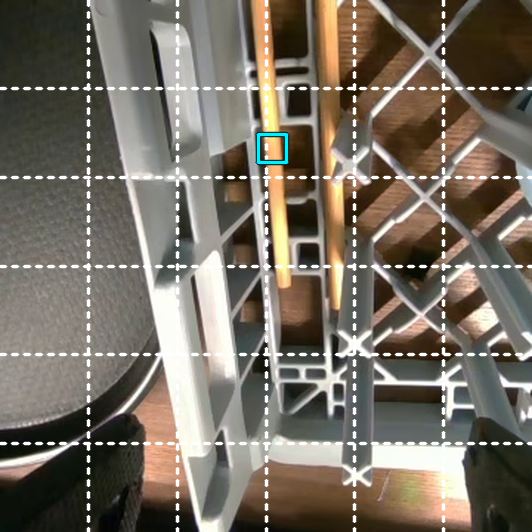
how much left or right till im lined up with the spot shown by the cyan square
Left: 0.5 in
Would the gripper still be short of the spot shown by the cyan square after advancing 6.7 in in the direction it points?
No
